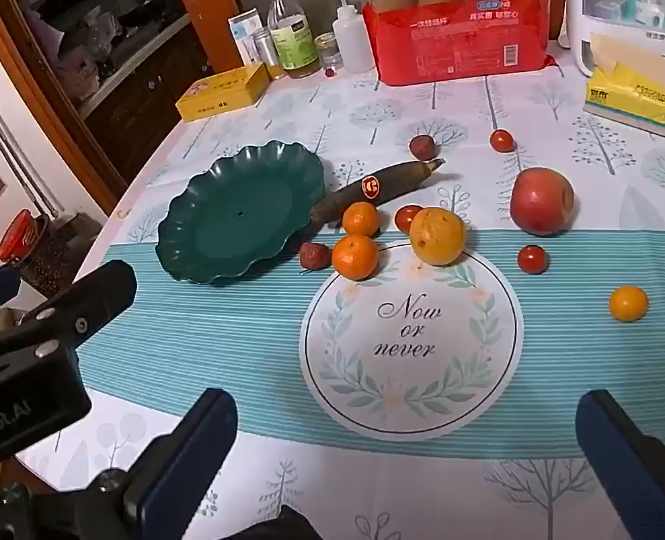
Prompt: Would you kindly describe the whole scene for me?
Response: A table with a tree-patterned cloth and a teal striped band holds a scattering of fruit and a dark green dish with a wavy rim. Bottles, boxes and a large red package stand towards the back. Dark parts of a gripper reach in from the edges of the view.

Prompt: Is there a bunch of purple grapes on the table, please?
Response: No, there are no purple grapes on the table.

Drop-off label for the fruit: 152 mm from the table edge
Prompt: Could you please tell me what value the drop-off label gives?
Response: The drop-off label gives 152 mm.

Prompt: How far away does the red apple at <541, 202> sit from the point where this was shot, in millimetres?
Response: 334

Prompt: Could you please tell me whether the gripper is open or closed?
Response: It is open.

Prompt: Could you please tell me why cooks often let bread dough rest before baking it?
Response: Resting gives the yeast time to produce gas, which makes the dough rise and the bread lighter.

